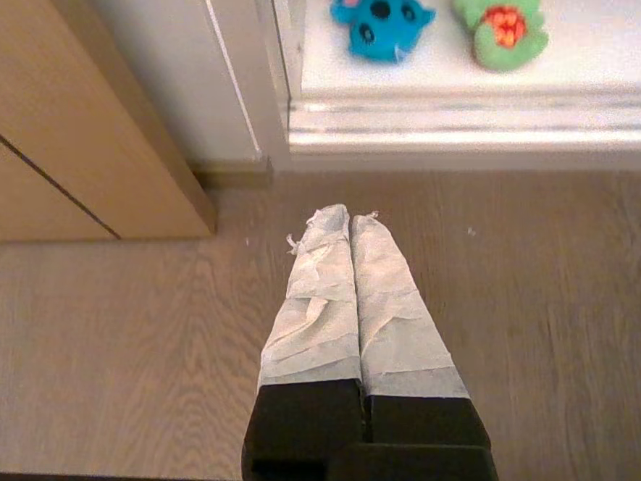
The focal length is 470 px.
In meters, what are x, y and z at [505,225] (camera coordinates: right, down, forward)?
(0.305, -0.024, 0.788)

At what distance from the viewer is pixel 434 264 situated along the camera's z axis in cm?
76.8

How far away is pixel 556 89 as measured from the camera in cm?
78.4

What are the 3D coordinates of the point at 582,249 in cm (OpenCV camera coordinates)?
(41.9, 1.5, 76.5)

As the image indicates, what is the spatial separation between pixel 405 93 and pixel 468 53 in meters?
0.131

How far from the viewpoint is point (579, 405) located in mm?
678

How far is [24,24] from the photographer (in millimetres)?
356

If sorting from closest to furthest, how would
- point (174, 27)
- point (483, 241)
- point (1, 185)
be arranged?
point (174, 27), point (1, 185), point (483, 241)

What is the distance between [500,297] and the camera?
742 millimetres

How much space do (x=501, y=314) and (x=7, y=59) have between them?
699 mm

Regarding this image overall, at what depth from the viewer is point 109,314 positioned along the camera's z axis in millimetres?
763

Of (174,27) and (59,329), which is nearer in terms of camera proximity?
(174,27)

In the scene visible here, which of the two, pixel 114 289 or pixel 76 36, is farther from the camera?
pixel 114 289

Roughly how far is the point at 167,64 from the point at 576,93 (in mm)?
645

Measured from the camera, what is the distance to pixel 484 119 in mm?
776

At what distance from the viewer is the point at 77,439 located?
69.3 cm

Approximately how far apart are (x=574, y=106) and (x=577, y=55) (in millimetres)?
97

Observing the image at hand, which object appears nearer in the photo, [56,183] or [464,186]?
[56,183]

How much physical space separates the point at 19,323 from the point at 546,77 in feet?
3.186

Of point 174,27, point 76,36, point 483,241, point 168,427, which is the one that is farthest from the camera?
point 483,241

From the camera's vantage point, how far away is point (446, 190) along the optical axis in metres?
0.817

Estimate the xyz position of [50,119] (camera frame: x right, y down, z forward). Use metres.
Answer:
(-0.278, -0.124, 0.468)

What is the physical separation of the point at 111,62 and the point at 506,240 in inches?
24.79
